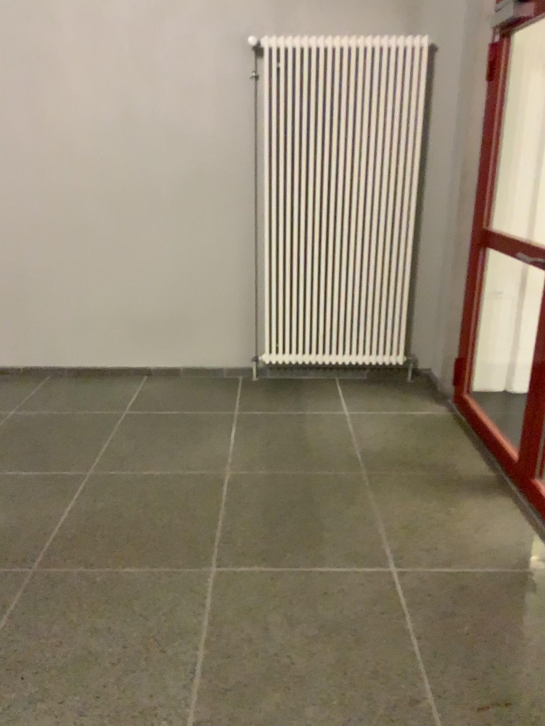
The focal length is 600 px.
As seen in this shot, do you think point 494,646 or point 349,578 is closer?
point 494,646

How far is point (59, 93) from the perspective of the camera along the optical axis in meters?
3.67

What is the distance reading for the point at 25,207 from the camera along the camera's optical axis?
3898mm

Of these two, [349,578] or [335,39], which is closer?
[349,578]

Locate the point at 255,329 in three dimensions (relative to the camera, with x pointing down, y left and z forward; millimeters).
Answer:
(-181, 110, 4125)

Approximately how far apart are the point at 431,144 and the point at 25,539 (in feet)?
10.0

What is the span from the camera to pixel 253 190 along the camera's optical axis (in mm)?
3852

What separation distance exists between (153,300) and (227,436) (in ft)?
4.13

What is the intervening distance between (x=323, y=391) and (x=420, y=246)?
1121 millimetres

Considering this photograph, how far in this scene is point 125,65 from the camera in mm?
3613

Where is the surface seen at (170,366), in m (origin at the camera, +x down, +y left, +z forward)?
(0.08, 0.72, 4.26)

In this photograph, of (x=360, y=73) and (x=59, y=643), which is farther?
(x=360, y=73)

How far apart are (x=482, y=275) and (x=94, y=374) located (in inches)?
106

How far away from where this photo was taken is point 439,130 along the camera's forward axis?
355 centimetres

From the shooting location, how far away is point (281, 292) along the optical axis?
3.93m

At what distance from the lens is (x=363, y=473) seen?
2918mm

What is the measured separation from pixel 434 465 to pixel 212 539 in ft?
3.99

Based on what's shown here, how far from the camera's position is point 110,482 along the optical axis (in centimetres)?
284

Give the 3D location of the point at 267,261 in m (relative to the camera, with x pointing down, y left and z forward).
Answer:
(-0.61, 0.03, 3.87)

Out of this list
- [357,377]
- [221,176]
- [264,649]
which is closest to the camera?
[264,649]

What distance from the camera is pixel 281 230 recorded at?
382 centimetres

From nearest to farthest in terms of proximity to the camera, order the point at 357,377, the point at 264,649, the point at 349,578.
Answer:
the point at 264,649 < the point at 349,578 < the point at 357,377

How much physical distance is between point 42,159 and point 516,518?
3414 millimetres
